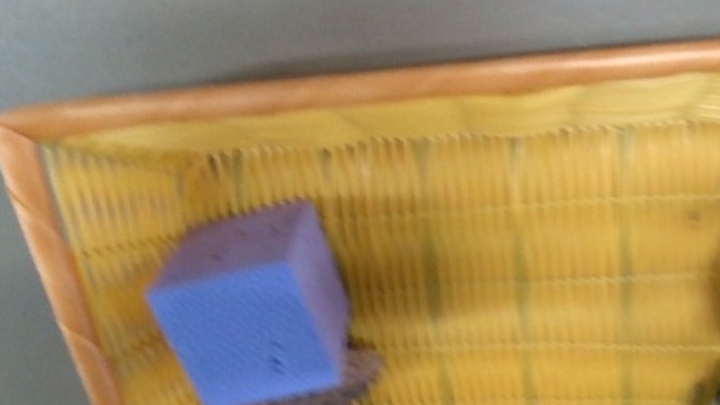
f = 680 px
the purple cube breadth: 7.8 centimetres
depth to the yellow basket: 30.7 centimetres
the purple cube range from camera: 25.9 centimetres
distance from the yellow basket at (x=540, y=217) to the purple cube at (x=249, y=299): 13.4 centimetres
